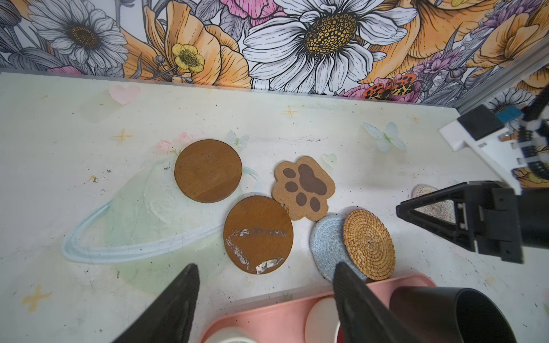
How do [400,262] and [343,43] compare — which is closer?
[400,262]

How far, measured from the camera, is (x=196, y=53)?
1.275 ft

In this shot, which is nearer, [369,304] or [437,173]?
[369,304]

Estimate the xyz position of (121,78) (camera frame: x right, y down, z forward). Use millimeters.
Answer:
(-309, -171, 408)

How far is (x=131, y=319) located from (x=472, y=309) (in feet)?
1.390

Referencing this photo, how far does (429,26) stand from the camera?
40.4cm

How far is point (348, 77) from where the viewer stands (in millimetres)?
491

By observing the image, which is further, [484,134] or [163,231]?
[163,231]

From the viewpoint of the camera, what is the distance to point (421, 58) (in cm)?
47.2

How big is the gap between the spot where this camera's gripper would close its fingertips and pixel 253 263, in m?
0.200

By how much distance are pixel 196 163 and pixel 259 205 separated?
12.6 centimetres

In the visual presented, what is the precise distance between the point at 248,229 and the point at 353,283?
22.8 cm

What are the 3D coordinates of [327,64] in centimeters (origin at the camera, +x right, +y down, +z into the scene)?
(14.0, -21.9, 44.9)

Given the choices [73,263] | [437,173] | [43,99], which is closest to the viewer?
[73,263]

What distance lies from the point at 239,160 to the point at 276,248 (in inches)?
5.94

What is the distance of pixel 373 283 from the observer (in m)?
0.301

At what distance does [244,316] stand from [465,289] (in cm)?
27.3

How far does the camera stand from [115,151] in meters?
0.316

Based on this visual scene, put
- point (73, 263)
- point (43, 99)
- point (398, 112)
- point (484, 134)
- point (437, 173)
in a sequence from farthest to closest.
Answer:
point (398, 112) > point (437, 173) > point (43, 99) > point (73, 263) > point (484, 134)

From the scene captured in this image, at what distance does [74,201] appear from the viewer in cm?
27.0

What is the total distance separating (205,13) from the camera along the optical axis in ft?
1.088

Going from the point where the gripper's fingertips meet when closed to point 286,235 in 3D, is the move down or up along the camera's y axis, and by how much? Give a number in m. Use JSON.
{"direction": "down", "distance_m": 0.053}

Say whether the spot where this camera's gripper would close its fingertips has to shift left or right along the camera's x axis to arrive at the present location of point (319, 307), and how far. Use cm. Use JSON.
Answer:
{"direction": "right", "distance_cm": 7.0}

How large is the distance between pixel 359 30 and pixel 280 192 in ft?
1.136

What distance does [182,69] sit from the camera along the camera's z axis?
0.414 meters

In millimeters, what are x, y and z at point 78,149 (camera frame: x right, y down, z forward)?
(-298, -23, 304)

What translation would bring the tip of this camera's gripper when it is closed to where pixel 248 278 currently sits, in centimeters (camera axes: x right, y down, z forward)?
(-2.7, 10.1, 18.2)
